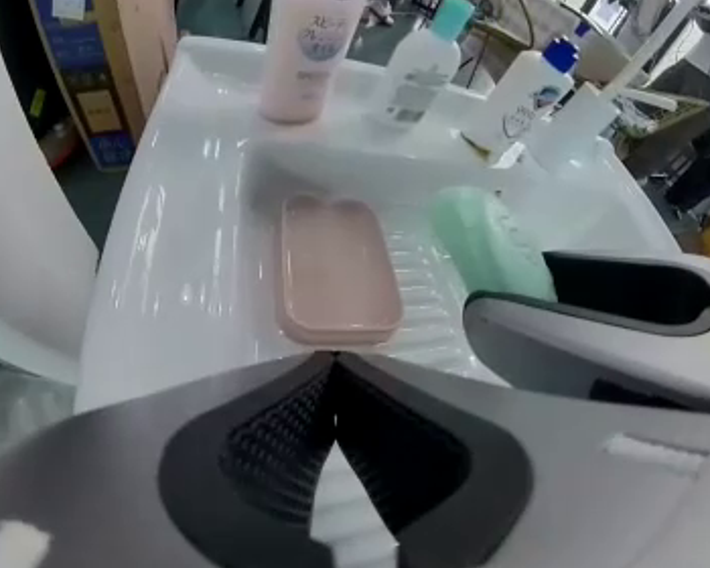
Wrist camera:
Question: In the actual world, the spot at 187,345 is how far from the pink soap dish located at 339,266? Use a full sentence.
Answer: Measured in 3D, the distance from the spot at 187,345 to the pink soap dish located at 339,266 is 0.115 m.

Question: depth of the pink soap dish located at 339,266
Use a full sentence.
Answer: The pink soap dish located at 339,266 appears at a camera distance of 0.220 m.

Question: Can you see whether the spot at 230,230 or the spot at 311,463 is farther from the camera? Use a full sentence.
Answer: Comparing how far the spot at 230,230 and the spot at 311,463 are from the camera, the farther is the spot at 230,230.

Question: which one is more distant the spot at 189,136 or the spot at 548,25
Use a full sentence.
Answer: Ranking the spot at 189,136 and the spot at 548,25 by depth, the farther comes out as the spot at 548,25.

